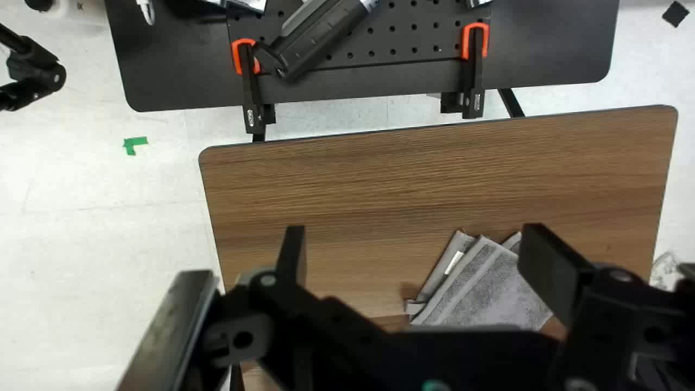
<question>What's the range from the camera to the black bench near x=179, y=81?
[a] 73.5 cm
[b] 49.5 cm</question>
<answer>b</answer>
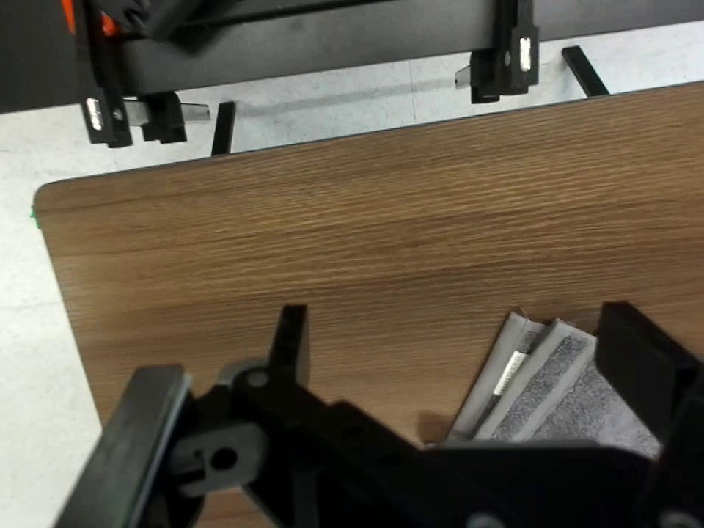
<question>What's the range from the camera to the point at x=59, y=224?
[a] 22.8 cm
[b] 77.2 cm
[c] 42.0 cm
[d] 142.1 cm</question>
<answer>c</answer>
